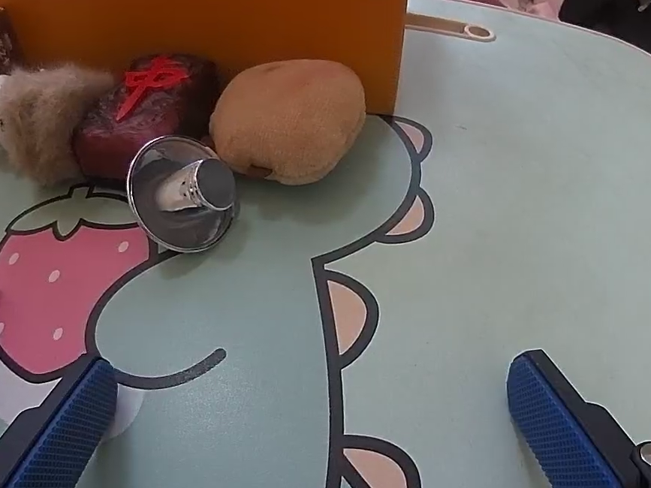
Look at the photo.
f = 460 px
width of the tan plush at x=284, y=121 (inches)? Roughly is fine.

roughly 2 in

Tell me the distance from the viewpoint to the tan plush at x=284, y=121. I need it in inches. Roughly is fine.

roughly 5 in

